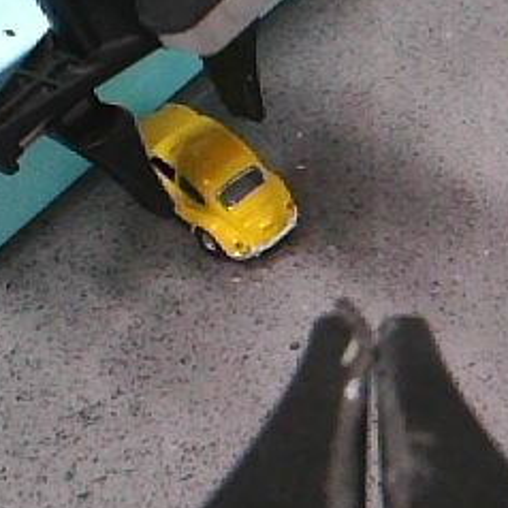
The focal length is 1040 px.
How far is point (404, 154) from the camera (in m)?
0.547
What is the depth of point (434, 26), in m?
0.622
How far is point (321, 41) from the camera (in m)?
0.613
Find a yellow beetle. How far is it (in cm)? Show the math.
Position in the image: (229, 199)
Opposite edges: (176, 208), (251, 148)
Apparent size = sqrt((251 - 176)^2 + (208 - 148)^2) = 96 px
True size: about 4.5 cm
Distance = focal length * true size / apparent size = 1040 * 4.5 / 96 = 48.8 cm
